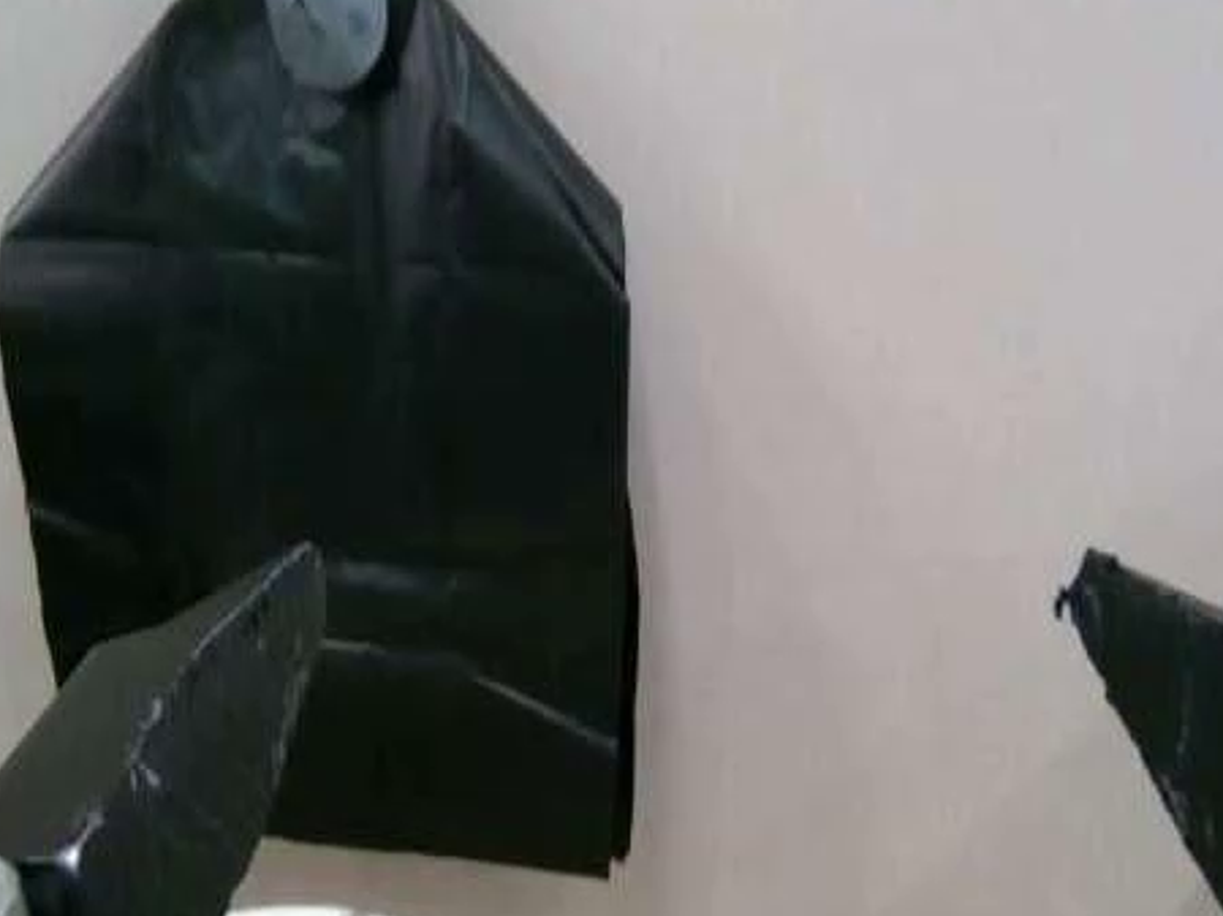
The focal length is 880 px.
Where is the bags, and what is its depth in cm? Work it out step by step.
Location: (324, 444)
Edge pixels: (9, 401), (625, 382)
Span in the image = √((625 − 9)² + (401 − 382)²) = 616 px
True span ≈ 30.0 cm
Distance from the camera = focal length × true span / span in the image = 880 × 30.0 / 616 = 42.9 cm
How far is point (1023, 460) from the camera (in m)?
0.49
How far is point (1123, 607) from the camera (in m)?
0.11
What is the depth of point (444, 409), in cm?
42.2
